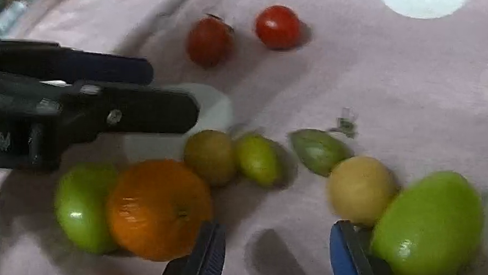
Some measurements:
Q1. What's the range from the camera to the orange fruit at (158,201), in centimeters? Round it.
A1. 12

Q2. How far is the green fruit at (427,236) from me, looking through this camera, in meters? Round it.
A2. 0.10

